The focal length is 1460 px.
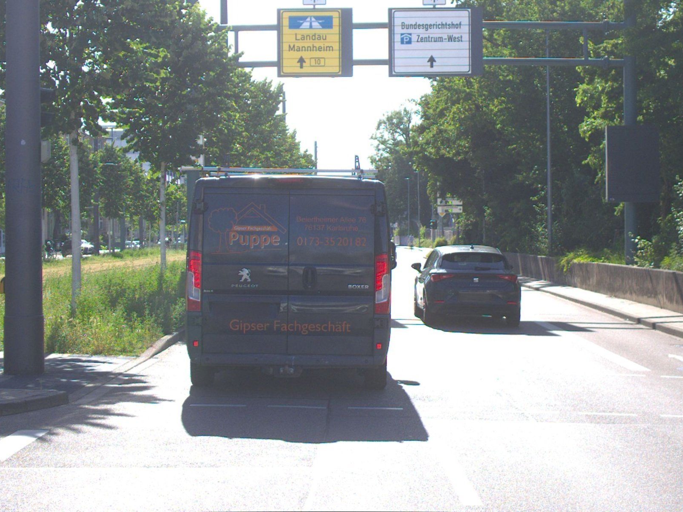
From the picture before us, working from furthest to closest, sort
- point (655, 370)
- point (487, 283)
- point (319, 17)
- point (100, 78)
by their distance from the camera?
point (319, 17)
point (487, 283)
point (100, 78)
point (655, 370)

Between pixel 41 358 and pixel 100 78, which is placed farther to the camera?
pixel 100 78

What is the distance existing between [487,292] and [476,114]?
39.0 m

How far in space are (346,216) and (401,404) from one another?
6.03 ft

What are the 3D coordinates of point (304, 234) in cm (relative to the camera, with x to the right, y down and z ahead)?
(-35, -20, 1386)

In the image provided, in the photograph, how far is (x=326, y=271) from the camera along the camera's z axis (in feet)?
45.4

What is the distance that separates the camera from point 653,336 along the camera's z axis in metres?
24.5

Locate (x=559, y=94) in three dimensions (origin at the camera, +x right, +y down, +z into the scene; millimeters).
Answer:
(8009, -5889, 53802)

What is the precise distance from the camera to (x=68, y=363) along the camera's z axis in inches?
685

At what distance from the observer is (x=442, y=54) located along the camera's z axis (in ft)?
120

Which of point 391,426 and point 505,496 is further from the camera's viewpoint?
point 391,426

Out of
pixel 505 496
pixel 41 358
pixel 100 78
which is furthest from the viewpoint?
pixel 100 78

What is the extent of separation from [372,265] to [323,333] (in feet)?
2.61

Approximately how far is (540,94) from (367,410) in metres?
42.2

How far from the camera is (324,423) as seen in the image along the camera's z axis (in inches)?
479

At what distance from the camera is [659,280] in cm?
3208

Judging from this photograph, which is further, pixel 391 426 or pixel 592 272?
pixel 592 272

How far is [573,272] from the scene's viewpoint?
4517 centimetres

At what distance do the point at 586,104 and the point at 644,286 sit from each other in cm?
2060

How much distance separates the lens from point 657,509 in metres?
8.58

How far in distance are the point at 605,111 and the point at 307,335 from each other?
32283 mm

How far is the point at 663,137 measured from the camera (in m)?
36.5

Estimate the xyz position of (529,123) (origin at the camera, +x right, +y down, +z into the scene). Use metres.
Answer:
(7.21, -5.05, 56.17)
